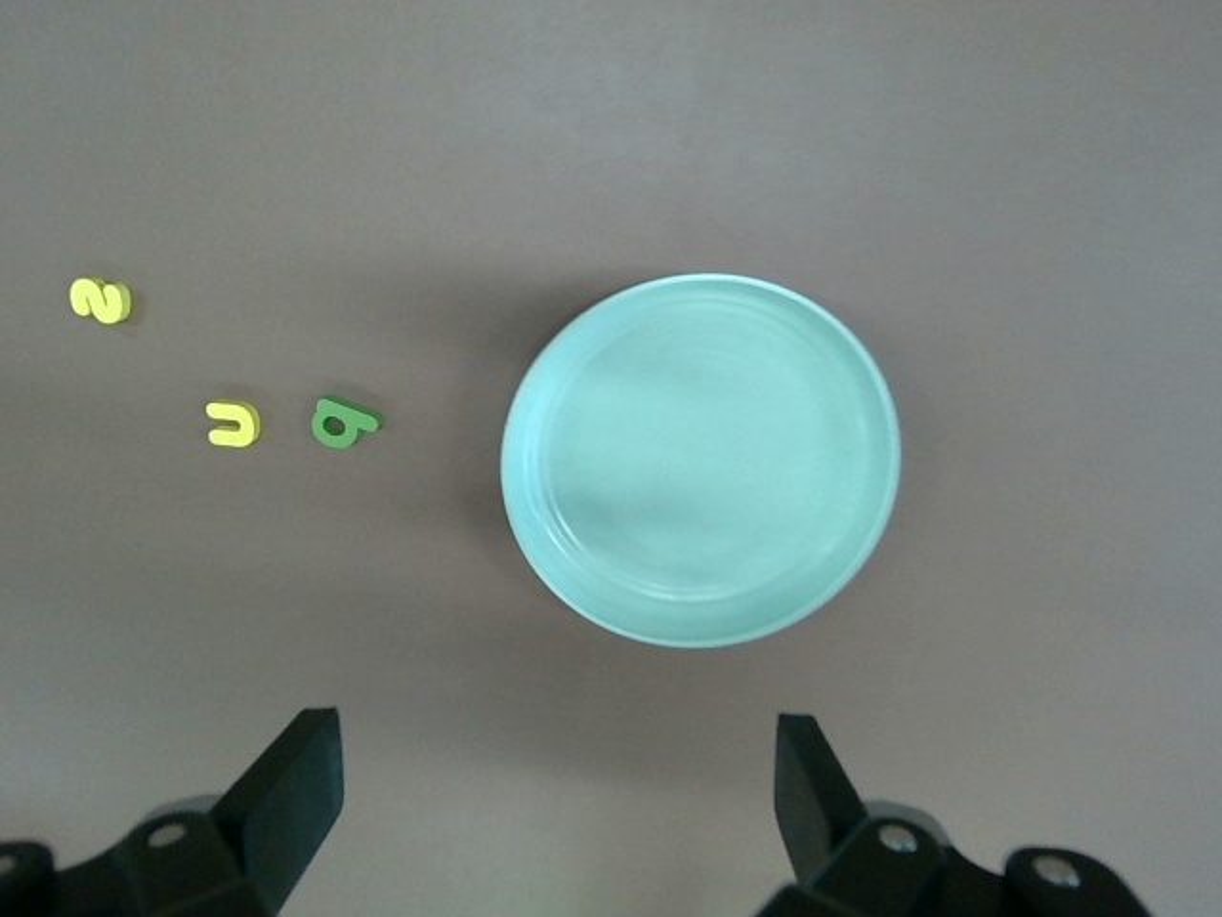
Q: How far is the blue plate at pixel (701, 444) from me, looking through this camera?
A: 388 mm
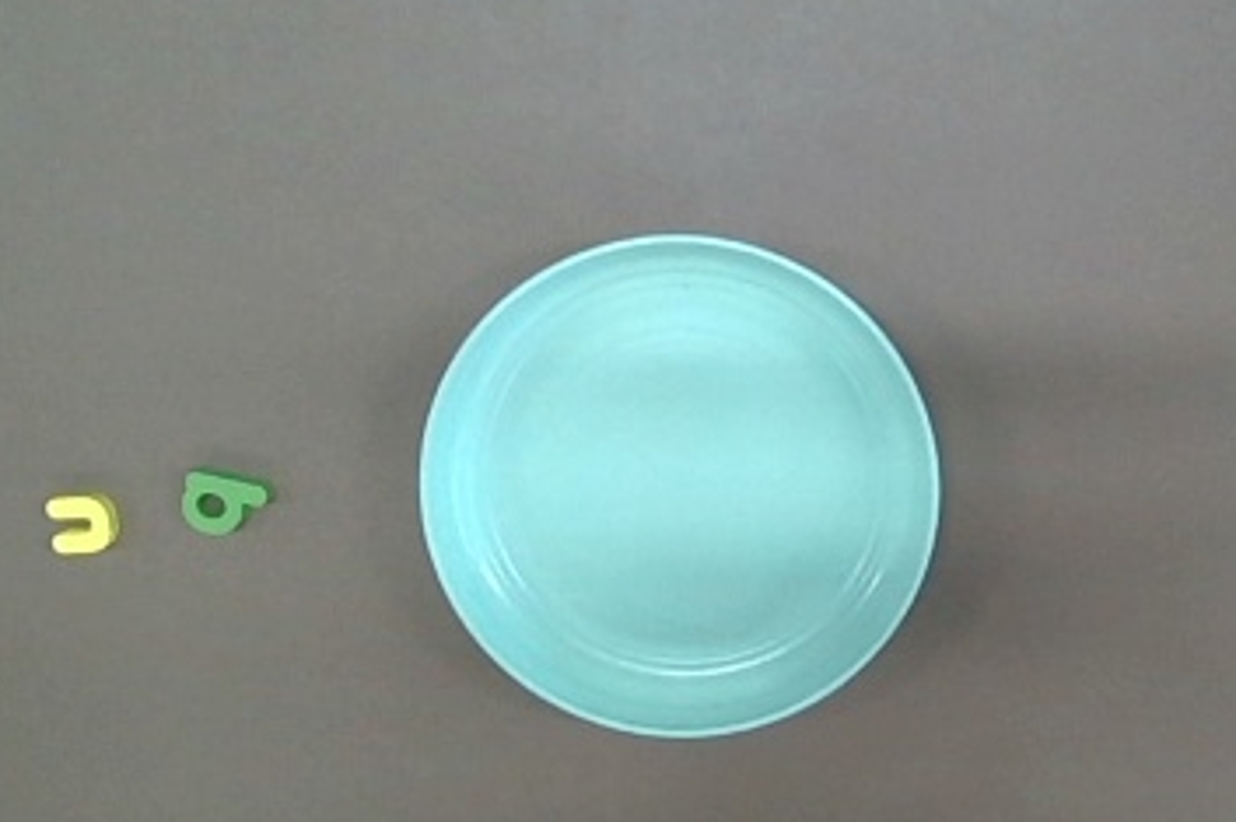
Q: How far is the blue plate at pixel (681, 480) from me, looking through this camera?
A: 539 mm
